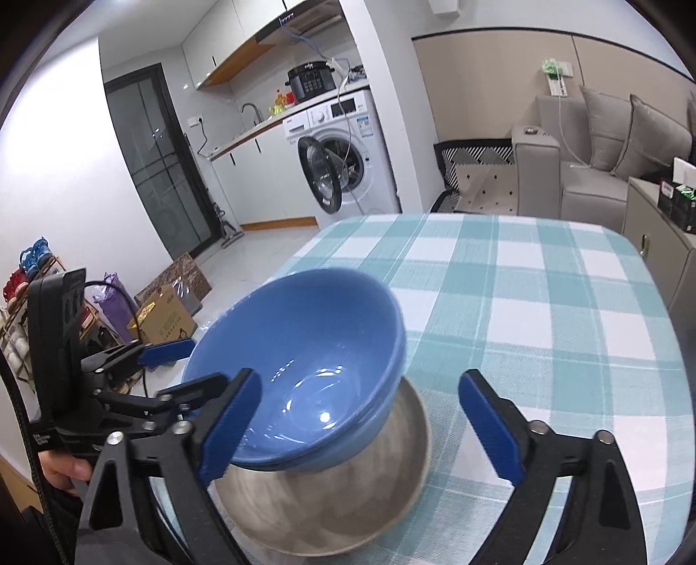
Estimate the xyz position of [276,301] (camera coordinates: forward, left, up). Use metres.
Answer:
(0.237, 0.077, 0.000)

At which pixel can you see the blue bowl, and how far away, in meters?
[305, 365], 0.234 meters

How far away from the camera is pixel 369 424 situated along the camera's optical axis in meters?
0.12

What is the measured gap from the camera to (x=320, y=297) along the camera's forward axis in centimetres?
23.0

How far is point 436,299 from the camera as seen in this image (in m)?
0.34

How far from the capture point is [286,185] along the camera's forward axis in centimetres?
182.4

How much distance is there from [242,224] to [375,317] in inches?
106.08

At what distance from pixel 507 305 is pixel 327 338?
22.0 cm

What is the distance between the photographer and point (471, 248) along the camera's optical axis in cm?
40.9

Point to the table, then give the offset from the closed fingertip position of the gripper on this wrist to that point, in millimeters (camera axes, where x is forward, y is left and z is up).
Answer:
(544, 296), offset (155, -234, 43)

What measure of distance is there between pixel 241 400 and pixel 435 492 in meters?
0.17

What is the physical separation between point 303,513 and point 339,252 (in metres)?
0.45

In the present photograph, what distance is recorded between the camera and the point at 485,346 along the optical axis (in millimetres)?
260

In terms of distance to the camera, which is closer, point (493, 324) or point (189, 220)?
point (493, 324)

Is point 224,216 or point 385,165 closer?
point 385,165

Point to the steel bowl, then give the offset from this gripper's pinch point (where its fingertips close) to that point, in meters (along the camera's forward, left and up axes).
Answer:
(348, 509), offset (0.028, 0.010, -0.121)

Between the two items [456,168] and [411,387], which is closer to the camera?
[411,387]

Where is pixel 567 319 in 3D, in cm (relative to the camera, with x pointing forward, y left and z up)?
(24.5, -24.4, -2.1)

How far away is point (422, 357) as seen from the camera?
0.28 meters

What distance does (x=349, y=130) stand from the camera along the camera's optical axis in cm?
119.8
